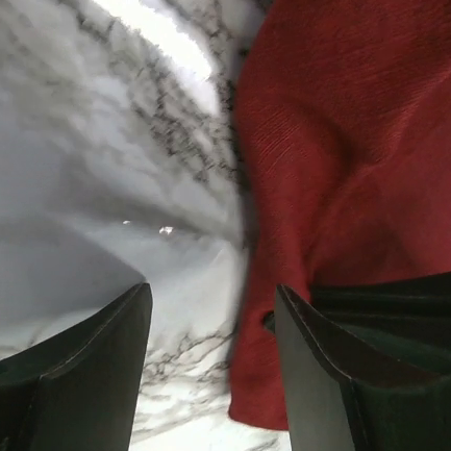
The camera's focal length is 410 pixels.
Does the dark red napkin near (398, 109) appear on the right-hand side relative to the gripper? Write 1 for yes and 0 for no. 1
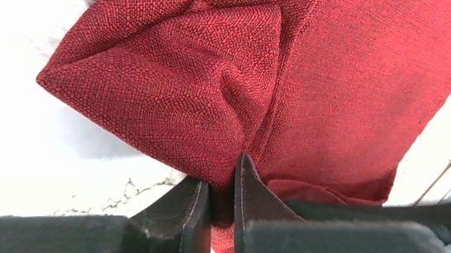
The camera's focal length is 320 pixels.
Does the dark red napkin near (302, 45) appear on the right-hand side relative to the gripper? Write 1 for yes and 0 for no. 1
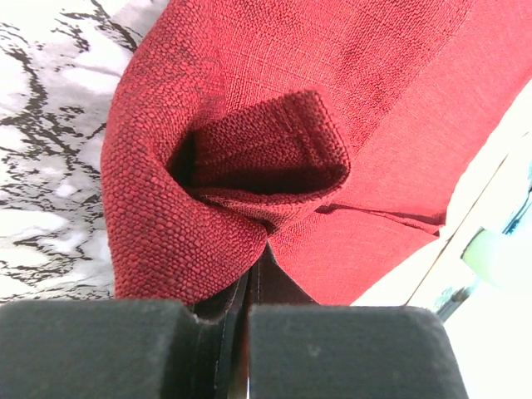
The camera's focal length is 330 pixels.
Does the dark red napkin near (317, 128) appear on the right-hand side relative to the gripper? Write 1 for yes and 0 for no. 1
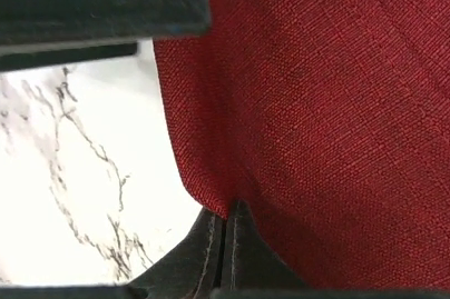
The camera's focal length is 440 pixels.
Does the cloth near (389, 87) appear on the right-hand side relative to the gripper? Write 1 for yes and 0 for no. 1
